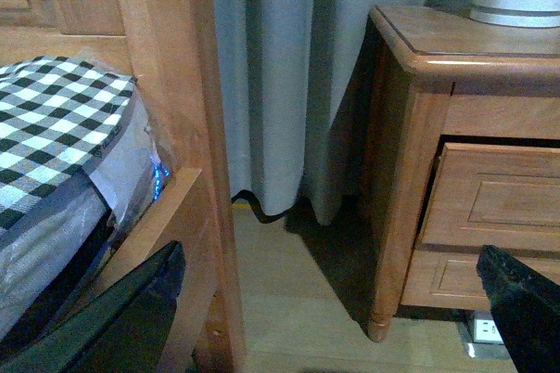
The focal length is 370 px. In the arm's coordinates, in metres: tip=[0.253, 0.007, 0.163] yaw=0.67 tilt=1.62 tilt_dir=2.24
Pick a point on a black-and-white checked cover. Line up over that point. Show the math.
Black-and-white checked cover: at (55, 127)
Going straight down, the gripper lands: below the image
Gap right in the image ≈ -0.165 m
Gap up in the image ≈ 0.146 m
Image right, in the arm's axes = (cos(yaw), sin(yaw)) = (cos(0.67), sin(0.67)) = (0.784, 0.621)
Image up, in the arm's axes = (-sin(yaw), cos(yaw)) = (-0.621, 0.784)
Move = gap right × image right + gap up × image up = -0.165 × (0.784, 0.621) + 0.146 × (-0.621, 0.784) = (-0.220, 0.012) m
Target = tip + move = (0.253, 0.007) + (-0.220, 0.012) = (0.033, 0.019) m
Length of the move = √((-0.220)² + 0.012²) = 0.220 m
Lined up already (within 0.02 m)? 0.220 ≥ 0.02, so no
